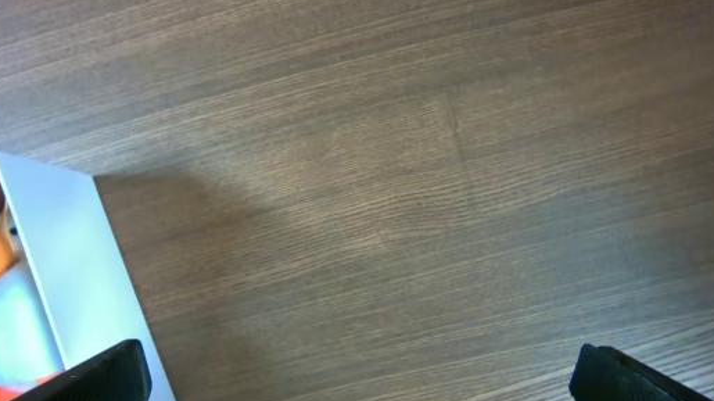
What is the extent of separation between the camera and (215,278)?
338 mm

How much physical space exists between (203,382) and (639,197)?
35.1 cm

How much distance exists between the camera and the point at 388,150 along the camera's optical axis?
1.125ft

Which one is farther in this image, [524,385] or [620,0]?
[620,0]

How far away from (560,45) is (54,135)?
0.40 m

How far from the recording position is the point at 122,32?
1.201 ft

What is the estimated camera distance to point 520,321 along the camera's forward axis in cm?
32.2

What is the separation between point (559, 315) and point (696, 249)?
0.12 meters

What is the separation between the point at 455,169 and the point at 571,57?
0.13m

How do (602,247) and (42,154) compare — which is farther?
(42,154)

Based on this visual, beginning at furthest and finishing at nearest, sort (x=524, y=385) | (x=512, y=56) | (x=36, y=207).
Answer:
(x=512, y=56) > (x=524, y=385) > (x=36, y=207)

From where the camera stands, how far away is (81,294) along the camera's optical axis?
0.27 meters

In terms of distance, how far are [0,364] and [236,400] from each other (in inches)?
5.59

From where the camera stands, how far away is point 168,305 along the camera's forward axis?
1.106 feet

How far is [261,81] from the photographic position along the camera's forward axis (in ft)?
1.17

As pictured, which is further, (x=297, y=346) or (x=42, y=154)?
(x=42, y=154)

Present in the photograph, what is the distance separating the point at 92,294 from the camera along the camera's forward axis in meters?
0.28

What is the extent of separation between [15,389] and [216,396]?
0.12m

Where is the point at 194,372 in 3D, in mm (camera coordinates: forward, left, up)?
(330, 117, -125)

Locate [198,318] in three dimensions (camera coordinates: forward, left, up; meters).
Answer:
(0.335, 0.116, -0.087)

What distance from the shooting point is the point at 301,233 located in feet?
1.11

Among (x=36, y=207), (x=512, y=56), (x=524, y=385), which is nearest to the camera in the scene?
(x=36, y=207)

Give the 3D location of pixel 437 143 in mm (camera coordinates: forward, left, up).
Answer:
(342, -62, 43)
